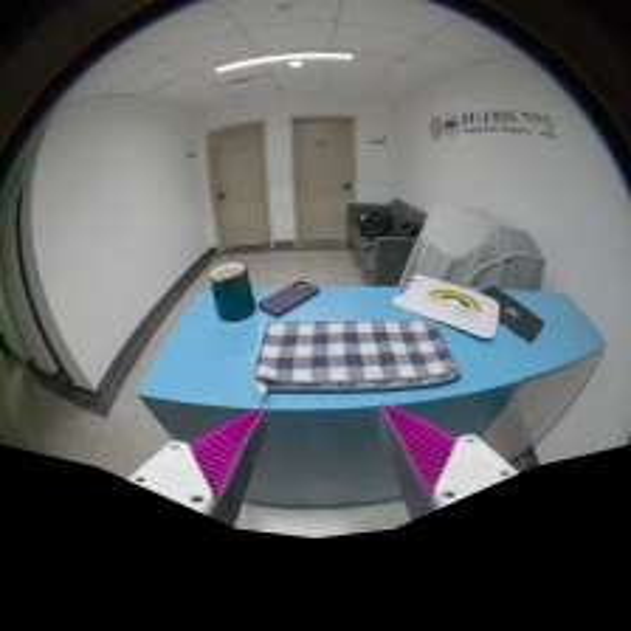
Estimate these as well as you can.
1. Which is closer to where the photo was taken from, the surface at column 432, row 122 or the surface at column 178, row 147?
The surface at column 432, row 122
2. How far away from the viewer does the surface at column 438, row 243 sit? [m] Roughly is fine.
Roughly 1.1 meters
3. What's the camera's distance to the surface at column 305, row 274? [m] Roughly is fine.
Roughly 3.0 meters
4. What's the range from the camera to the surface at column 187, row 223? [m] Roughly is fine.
Roughly 3.0 meters
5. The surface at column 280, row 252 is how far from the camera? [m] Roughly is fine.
Roughly 3.7 meters
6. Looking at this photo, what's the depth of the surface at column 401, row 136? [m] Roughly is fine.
Roughly 2.7 meters
